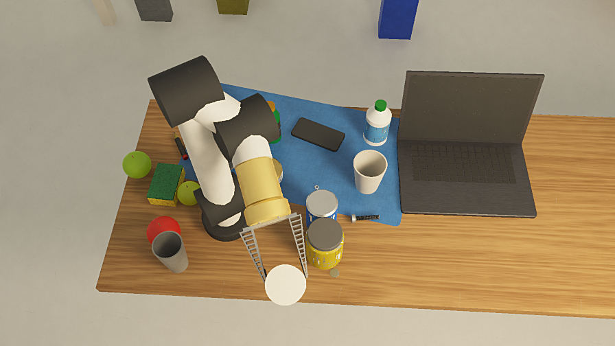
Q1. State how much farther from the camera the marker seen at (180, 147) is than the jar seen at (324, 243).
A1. Approx. 0.26 metres

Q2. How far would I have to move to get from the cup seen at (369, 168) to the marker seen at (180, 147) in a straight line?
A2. Approx. 0.51 metres

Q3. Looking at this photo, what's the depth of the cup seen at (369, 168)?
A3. Approx. 1.30 metres

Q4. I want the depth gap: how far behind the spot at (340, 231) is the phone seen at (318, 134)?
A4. Approx. 0.27 metres

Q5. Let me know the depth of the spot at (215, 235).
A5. Approx. 1.20 metres

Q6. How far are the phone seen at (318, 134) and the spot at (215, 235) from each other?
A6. Approx. 0.40 metres

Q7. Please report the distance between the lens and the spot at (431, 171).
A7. Approx. 1.32 metres

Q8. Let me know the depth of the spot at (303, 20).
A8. Approx. 2.83 metres

